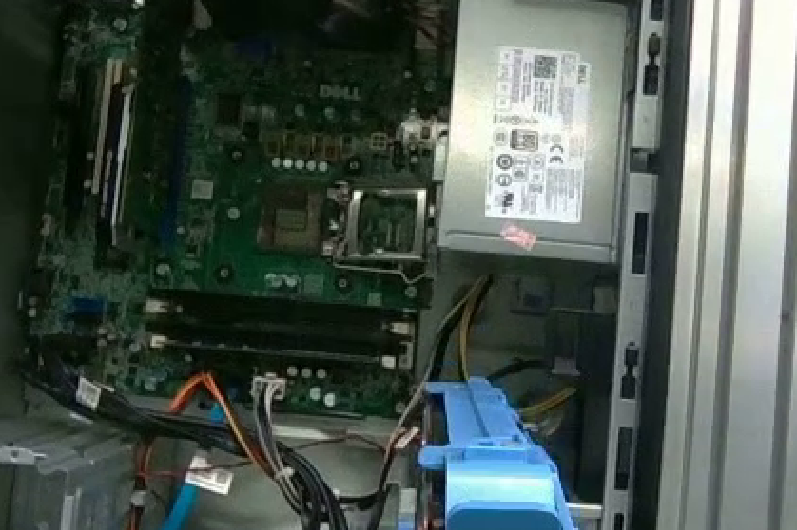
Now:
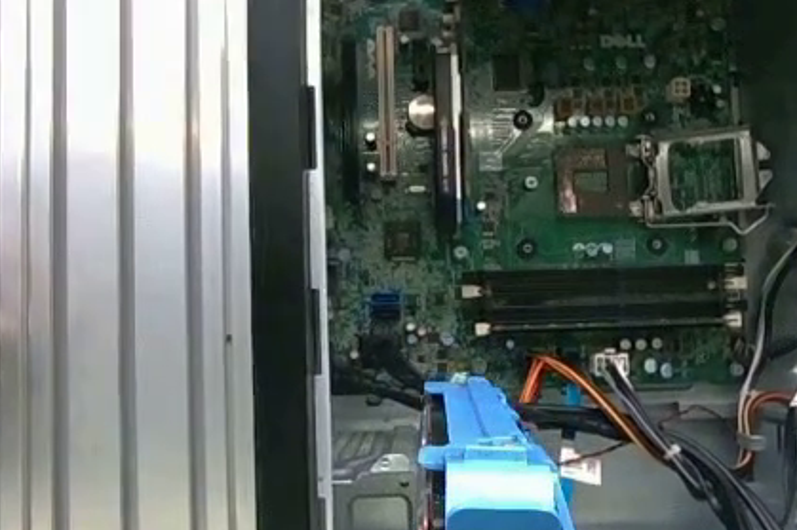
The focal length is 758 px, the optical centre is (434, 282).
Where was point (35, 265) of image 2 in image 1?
out of view
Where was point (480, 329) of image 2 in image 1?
[155, 341]
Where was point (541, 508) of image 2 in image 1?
on the gripper
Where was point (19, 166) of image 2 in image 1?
out of view
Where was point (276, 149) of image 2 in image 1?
out of view
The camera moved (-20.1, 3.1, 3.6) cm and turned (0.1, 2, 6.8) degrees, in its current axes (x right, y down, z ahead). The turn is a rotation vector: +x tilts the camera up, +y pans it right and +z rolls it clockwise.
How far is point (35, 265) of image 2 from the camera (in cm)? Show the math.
Match in image 1: out of view, so can't triangulate
Depth by eye: about 44.3 cm
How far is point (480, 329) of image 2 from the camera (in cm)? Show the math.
Match in image 1: (155, 341)
Lens distortion: small
Without the rotation = (155, 341) rotated by (-0.1, -2, -6.8) degrees = (134, 378)
Disparity in x = 134 - 480 = -346 px
Pixels from centre = 134 - 434 = -300 px
Depth = (focal length * move right - pixels from centre * move ahead) / disparity = (758 * (-20.1) - (-300) * 3.6) / (-346) = (-15235.8 - (-1080)) / (-346) = -14155.8 / (-346) = 40.9 cm
